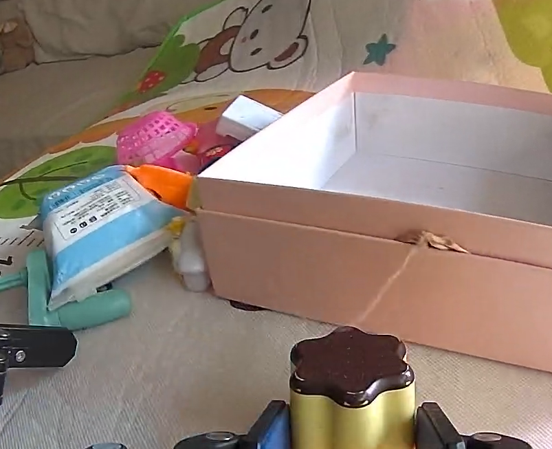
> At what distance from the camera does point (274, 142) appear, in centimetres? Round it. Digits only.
28
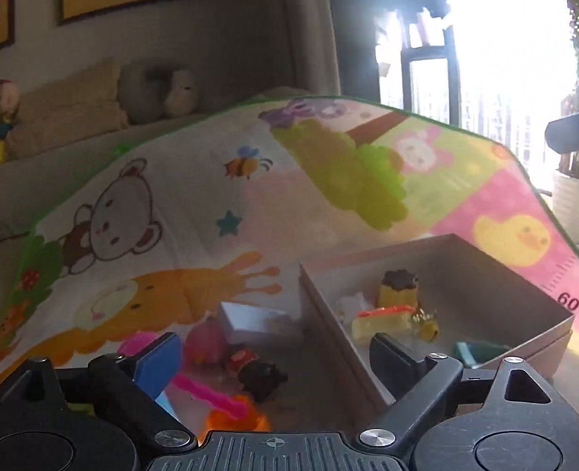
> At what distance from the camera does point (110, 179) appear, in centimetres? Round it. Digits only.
66
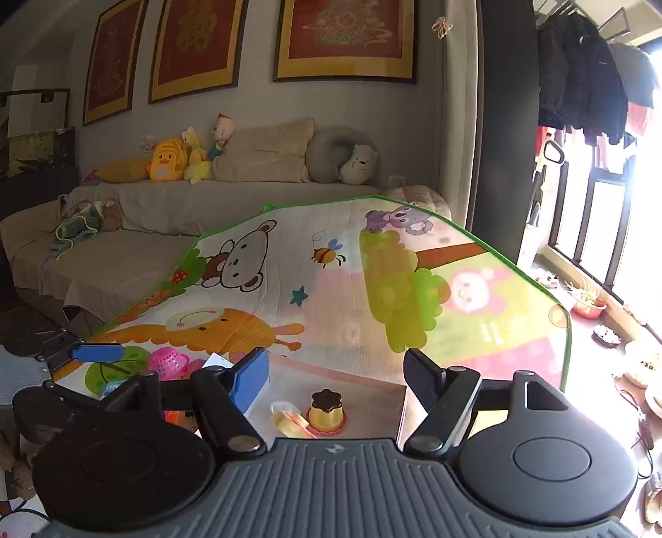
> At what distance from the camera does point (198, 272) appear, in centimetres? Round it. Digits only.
85
